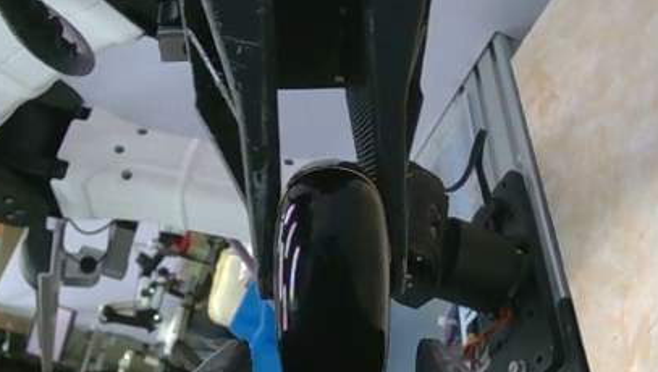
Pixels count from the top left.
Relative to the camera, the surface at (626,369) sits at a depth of 39 centimetres.
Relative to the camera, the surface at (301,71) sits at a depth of 20 centimetres.
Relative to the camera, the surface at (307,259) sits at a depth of 13 centimetres.
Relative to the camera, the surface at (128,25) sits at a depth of 32 centimetres.
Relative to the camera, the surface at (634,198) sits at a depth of 43 centimetres.
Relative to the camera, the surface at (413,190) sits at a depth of 48 centimetres.
